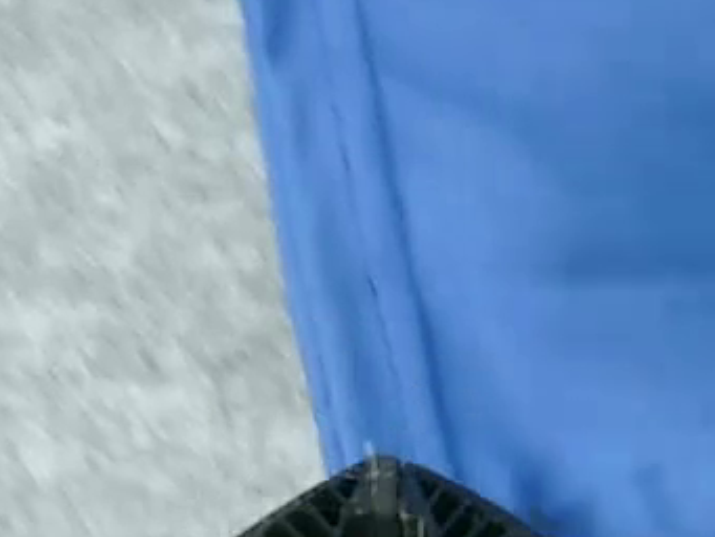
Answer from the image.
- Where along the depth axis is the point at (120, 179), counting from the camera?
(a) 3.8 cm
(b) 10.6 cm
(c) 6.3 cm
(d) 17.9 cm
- (d)
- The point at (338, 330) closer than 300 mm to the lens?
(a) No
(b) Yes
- (b)
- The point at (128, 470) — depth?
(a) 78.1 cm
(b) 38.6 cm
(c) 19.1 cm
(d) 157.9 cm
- (c)
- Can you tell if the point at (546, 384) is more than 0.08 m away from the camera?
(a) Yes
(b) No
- (a)
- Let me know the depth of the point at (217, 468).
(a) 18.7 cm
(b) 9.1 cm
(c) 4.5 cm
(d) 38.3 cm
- (a)
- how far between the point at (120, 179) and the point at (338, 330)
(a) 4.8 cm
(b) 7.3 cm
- (a)
